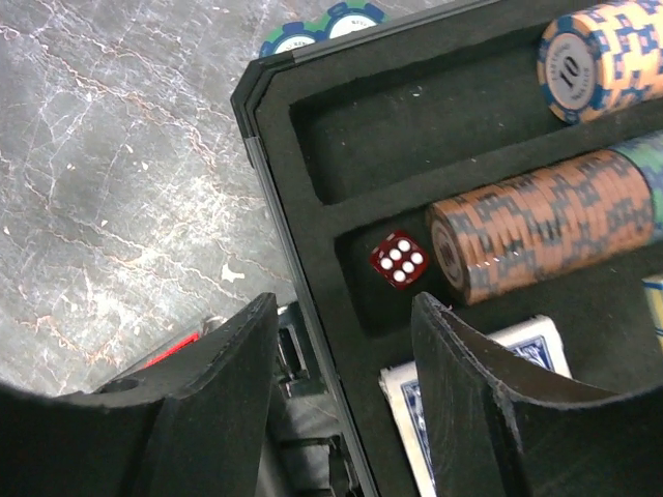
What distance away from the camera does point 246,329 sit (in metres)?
0.11

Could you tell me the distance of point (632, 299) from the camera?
0.16m

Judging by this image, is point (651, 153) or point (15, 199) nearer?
point (651, 153)

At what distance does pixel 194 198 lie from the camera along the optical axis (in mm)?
215

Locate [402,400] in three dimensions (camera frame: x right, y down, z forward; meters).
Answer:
(0.025, 0.054, 0.158)

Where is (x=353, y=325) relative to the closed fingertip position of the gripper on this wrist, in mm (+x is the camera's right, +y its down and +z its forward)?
(4, 11, 14)

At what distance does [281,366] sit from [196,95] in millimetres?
133

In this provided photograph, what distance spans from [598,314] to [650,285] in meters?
0.02

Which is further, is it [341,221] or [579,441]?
[341,221]

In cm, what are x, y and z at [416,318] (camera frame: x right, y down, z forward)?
(2.5, 2.1, 13.1)

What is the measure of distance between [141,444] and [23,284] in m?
0.20

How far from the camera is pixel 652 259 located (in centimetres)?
16.3

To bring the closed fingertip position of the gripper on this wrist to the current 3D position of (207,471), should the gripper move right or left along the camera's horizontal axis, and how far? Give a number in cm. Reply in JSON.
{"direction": "left", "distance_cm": 2.4}

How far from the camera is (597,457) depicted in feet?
0.14

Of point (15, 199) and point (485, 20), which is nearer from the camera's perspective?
point (485, 20)

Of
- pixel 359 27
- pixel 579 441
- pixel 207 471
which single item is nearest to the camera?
pixel 579 441

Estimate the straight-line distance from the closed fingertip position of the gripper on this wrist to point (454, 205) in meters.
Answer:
0.05

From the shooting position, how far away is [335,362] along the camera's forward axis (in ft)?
0.53

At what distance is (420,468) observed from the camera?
6.27 inches

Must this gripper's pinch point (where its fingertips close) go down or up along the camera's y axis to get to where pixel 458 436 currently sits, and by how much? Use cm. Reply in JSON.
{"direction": "down", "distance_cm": 1.8}

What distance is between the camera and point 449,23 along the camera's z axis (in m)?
0.16

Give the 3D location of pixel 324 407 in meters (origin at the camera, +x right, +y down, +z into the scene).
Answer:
(-0.003, 0.077, 0.216)

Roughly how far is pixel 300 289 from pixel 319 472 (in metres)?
0.11

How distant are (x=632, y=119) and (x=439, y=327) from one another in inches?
4.89

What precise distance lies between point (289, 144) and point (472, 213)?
2.74 inches

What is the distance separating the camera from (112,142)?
214 mm

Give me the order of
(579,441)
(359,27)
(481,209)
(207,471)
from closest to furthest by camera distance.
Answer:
(579,441), (207,471), (481,209), (359,27)
